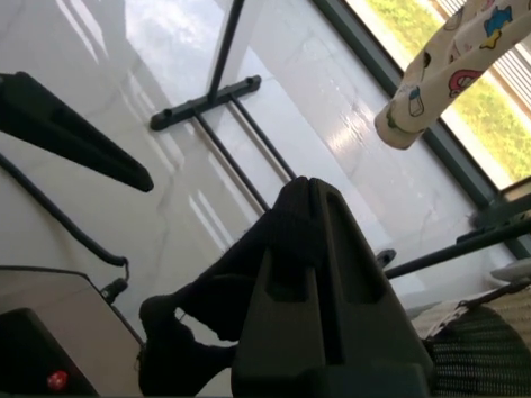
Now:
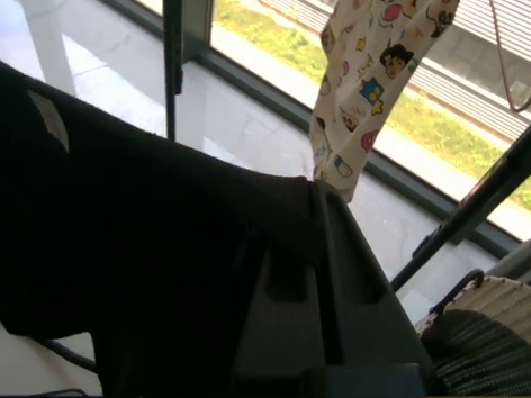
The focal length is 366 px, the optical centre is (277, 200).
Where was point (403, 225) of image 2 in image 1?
[434, 196]
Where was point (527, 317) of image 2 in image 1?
out of view
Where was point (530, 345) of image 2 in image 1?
out of view
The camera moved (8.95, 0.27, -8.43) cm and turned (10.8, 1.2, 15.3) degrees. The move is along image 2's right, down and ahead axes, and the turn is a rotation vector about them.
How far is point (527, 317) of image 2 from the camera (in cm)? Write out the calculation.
Match in image 1: out of view, so can't triangulate
Depth by eye ≈ 107.2 cm
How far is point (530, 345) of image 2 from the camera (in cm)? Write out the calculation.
Match in image 1: out of view, so can't triangulate
Depth by eye ≈ 107.2 cm
